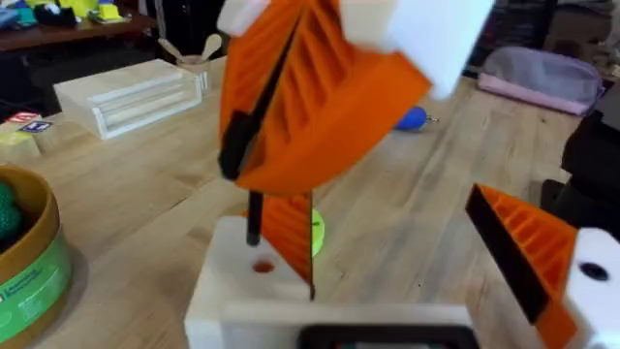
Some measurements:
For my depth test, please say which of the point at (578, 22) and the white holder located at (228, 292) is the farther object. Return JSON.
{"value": "point at (578, 22)"}
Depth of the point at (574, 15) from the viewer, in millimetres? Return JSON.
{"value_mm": 1364}
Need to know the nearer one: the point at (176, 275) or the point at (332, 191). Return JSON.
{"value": "point at (176, 275)"}
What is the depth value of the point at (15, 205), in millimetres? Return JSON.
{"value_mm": 305}
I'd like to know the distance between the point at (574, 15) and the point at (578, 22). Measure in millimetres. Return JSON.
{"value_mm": 34}
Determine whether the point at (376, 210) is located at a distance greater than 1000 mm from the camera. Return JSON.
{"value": false}
